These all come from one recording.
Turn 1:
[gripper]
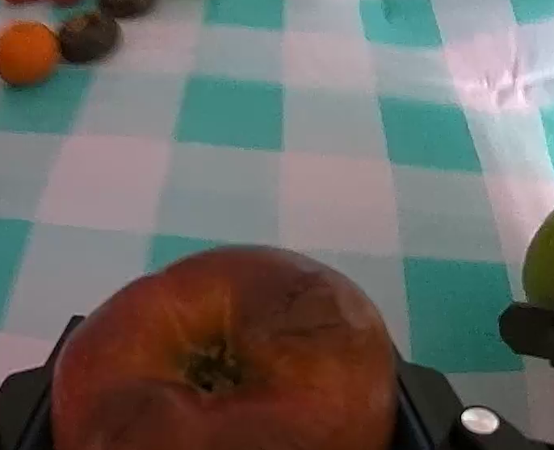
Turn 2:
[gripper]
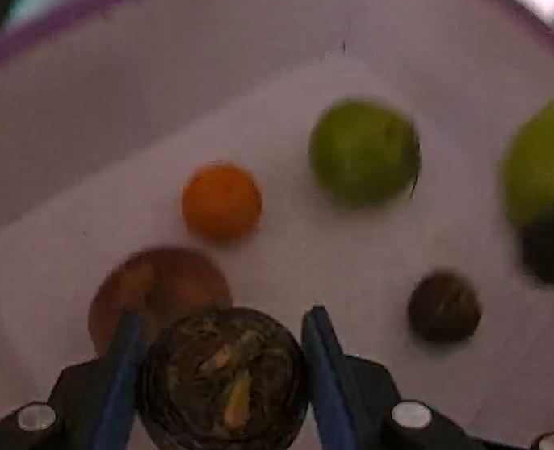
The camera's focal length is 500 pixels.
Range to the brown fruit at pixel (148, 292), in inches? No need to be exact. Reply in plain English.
Along the camera's viewing axis, the brown fruit at pixel (148, 292) is 8 in out.
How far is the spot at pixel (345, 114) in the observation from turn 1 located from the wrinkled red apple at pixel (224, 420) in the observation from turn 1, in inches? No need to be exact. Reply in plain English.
The direct distance between the spot at pixel (345, 114) in the observation from turn 1 and the wrinkled red apple at pixel (224, 420) in the observation from turn 1 works out to 9 in.
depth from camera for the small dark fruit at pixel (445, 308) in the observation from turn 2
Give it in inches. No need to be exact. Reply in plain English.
The camera is separated from the small dark fruit at pixel (445, 308) in the observation from turn 2 by 10 in.
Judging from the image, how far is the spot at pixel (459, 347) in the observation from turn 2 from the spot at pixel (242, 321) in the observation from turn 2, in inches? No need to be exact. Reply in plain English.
The distance from the spot at pixel (459, 347) in the observation from turn 2 to the spot at pixel (242, 321) in the observation from turn 2 is 8 in.
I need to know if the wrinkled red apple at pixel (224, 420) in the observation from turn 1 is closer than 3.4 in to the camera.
yes
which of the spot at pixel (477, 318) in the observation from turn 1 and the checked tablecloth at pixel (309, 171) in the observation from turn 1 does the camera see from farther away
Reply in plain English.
When the spot at pixel (477, 318) in the observation from turn 1 and the checked tablecloth at pixel (309, 171) in the observation from turn 1 are compared by camera distance, the farther is the checked tablecloth at pixel (309, 171) in the observation from turn 1.
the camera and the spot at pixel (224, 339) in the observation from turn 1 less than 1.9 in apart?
no
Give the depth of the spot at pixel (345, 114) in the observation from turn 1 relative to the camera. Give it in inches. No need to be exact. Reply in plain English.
The estimated depth of the spot at pixel (345, 114) in the observation from turn 1 from the camera is 11 in.
